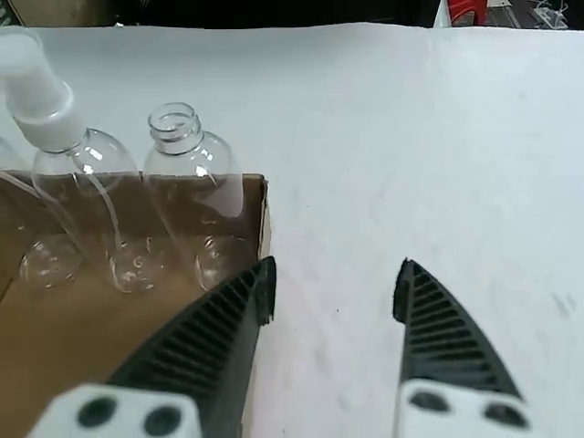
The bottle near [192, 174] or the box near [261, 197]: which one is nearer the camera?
The bottle is the nearer one.
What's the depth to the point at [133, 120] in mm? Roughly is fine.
Roughly 344 mm from the viewpoint.
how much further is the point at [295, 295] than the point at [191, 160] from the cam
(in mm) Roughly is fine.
Close to 69 mm.
